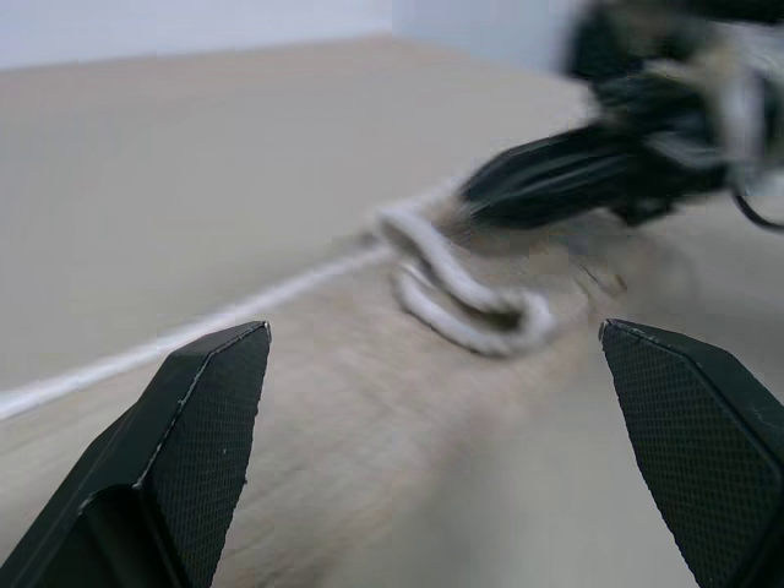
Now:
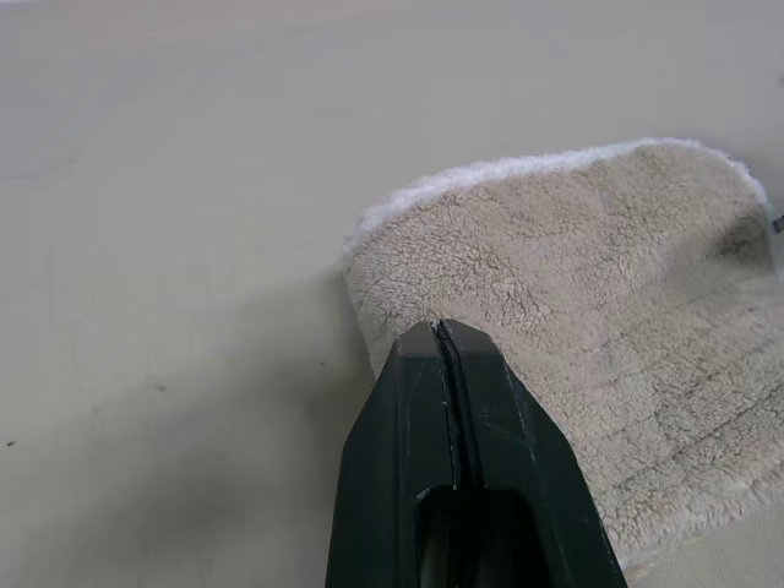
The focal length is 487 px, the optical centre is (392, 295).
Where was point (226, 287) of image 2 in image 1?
[36, 342]
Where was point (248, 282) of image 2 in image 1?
[60, 336]
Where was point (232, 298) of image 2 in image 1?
[40, 351]
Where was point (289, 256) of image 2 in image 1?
[108, 310]
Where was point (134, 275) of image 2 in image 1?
out of view
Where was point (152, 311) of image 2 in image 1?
out of view
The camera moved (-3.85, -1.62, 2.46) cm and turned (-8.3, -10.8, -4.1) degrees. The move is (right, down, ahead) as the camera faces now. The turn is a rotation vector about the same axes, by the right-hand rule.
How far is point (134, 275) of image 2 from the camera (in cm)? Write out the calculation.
Match in image 1: out of view, so can't triangulate
Depth ≈ 19.3 cm
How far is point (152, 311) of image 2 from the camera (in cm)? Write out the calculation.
Match in image 1: out of view, so can't triangulate
Depth ≈ 17.9 cm
